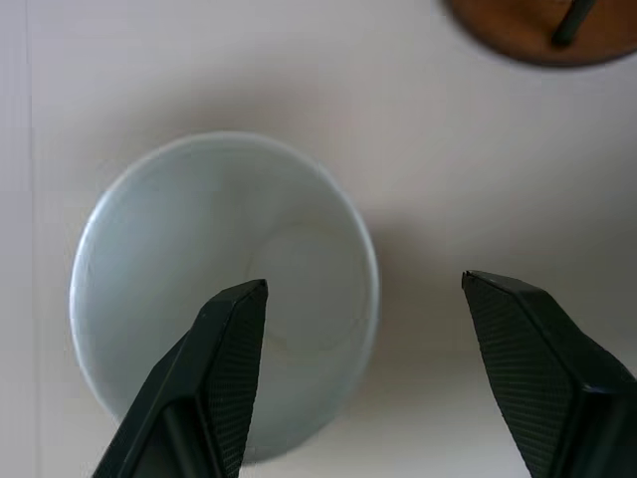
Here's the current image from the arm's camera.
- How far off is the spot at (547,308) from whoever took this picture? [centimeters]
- about 7 cm
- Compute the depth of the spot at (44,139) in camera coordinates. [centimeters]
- about 20 cm
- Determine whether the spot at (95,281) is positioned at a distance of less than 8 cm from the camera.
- no
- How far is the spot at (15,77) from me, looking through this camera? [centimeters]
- about 20 cm
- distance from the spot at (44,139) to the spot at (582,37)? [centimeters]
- about 25 cm
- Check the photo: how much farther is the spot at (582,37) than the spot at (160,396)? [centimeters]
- about 9 cm
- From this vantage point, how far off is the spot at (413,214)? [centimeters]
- about 15 cm
